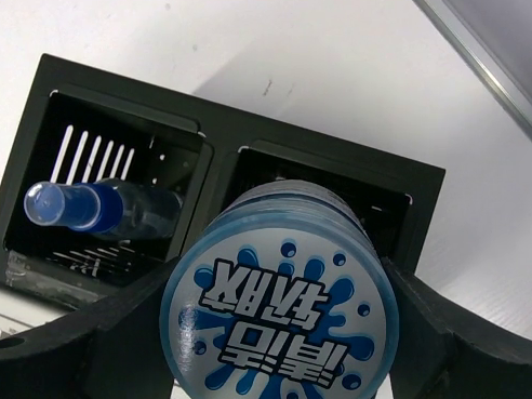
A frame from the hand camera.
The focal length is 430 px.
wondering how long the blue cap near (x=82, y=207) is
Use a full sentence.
From one end to the other, the blue cap near (x=82, y=207) is roughly 4.1 cm.
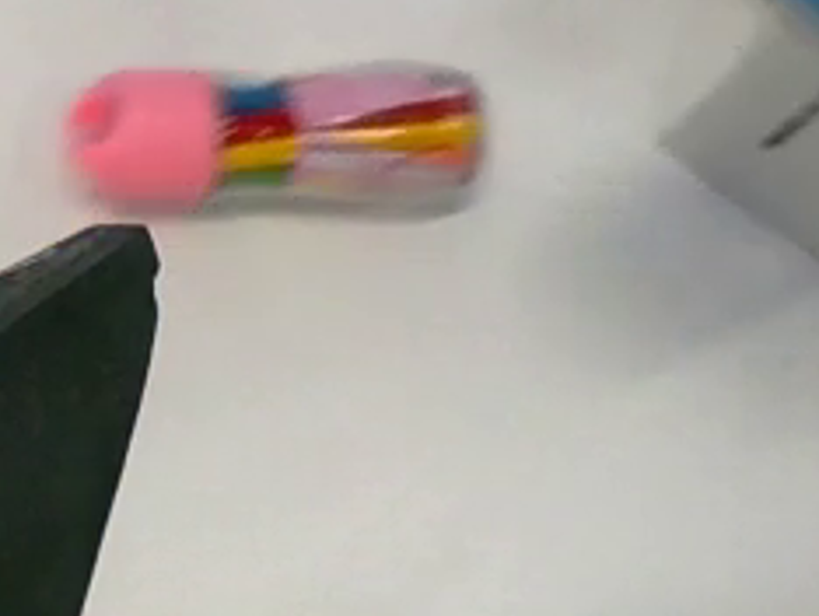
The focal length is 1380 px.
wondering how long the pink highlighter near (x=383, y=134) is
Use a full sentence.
From one end to the other, the pink highlighter near (x=383, y=134) is roughly 13.1 cm.
